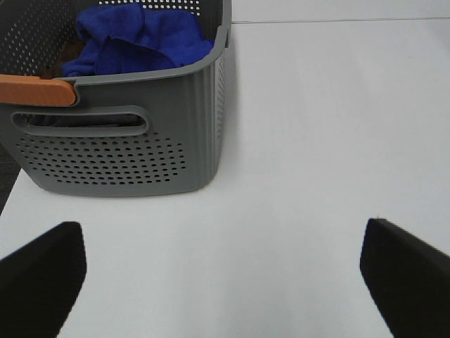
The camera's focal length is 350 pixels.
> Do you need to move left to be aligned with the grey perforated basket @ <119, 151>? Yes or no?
Yes
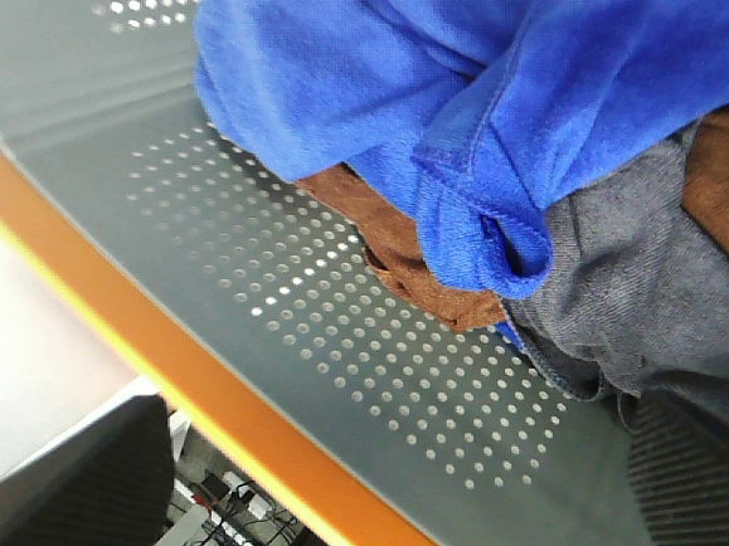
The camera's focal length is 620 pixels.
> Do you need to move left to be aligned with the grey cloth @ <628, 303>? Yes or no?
No
